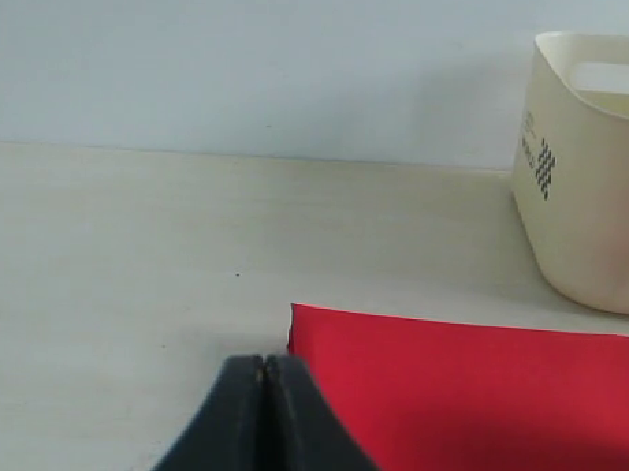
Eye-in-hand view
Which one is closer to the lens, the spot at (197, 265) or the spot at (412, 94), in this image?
The spot at (197, 265)
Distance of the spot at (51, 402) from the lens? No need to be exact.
Around 0.38 metres
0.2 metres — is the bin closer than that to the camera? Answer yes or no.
No
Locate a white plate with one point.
Not found
